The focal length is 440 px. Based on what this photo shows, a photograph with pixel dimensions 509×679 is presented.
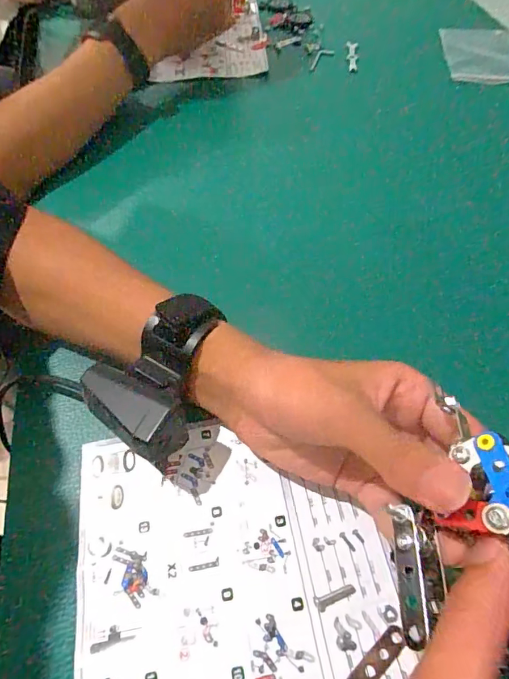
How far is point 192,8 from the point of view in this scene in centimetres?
50.7

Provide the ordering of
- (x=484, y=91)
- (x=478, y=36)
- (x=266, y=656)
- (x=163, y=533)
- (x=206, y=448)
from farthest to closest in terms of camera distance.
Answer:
(x=478, y=36), (x=484, y=91), (x=206, y=448), (x=163, y=533), (x=266, y=656)

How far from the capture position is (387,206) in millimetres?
621

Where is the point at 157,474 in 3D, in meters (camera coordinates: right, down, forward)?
(-0.059, 0.082, 0.267)

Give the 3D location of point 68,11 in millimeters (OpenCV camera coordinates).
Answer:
(-268, -472, 623)

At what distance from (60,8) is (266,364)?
2.264 ft

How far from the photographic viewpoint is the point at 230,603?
9.00 inches

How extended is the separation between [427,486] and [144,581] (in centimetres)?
15.9

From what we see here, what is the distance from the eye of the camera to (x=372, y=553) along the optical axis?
24.1 cm

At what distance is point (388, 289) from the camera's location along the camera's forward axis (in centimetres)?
65.5

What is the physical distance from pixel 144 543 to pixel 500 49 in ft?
2.21

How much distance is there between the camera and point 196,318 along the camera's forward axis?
0.838 feet

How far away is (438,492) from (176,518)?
0.495ft

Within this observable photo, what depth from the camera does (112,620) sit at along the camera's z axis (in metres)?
0.23

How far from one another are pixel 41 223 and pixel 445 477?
29.3 centimetres

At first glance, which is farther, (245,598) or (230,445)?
(230,445)

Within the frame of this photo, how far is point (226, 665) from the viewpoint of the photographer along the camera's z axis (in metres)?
0.21

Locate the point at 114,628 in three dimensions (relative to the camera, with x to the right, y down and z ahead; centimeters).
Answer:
(-7.1, 14.7, 22.5)

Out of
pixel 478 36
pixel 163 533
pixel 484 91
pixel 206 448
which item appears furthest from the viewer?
pixel 478 36

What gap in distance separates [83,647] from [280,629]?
3.89 inches

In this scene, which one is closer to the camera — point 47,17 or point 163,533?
point 163,533

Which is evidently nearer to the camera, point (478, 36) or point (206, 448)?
point (206, 448)

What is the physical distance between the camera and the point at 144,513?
25.4 centimetres
